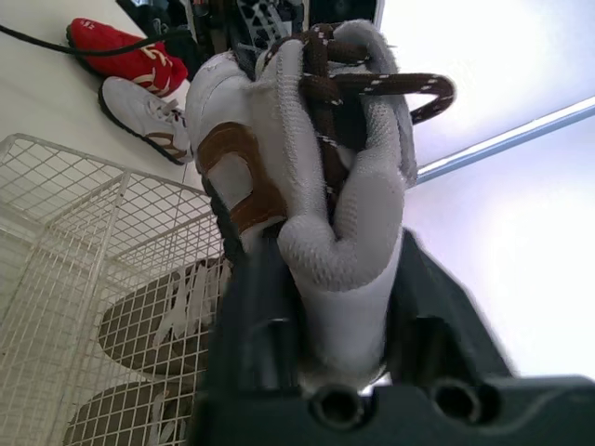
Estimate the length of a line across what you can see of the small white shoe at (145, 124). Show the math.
Actual size ≈ 5.8 cm
Endpoints: (137, 137), (161, 101)
Size in the image = √((161 - 137)² + (137 - 101)²) = 43 px
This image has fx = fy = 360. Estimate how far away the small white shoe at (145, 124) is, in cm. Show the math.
Distance = focal length × actual size / size in the image = 360 × 5.8 / 43 = 48.6 cm
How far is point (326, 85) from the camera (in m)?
0.071
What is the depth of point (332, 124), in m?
0.071
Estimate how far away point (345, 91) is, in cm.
7.2
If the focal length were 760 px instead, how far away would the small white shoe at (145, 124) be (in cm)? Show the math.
Distance = focal length × actual size / size in the image = 760 × 5.8 / 43 = 102.5 cm
